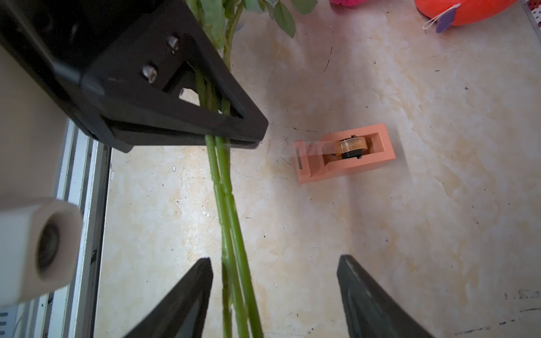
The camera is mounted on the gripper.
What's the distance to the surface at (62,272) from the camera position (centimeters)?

7.7

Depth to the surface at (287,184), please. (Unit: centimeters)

28.3

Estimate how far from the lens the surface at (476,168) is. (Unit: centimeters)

26.6

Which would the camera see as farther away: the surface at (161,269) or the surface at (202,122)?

surface at (161,269)

